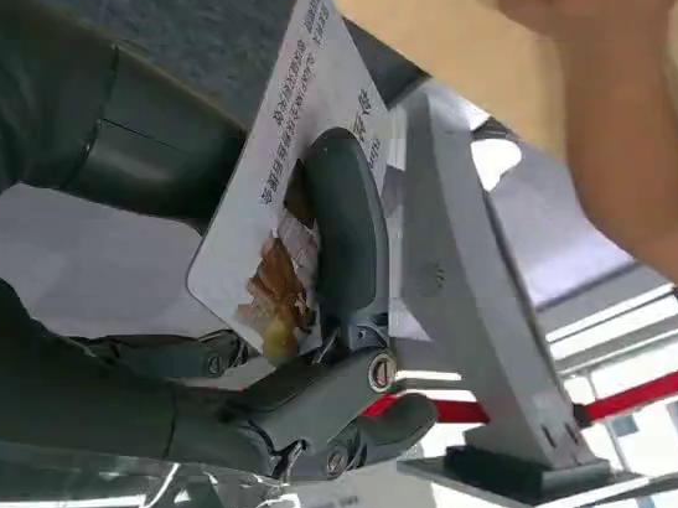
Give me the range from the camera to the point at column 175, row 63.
about 47 in

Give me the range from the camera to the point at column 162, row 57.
about 46 in

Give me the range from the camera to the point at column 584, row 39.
about 12 in

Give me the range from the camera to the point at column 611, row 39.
about 11 in

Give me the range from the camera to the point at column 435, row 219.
about 49 in

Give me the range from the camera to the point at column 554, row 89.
about 16 in

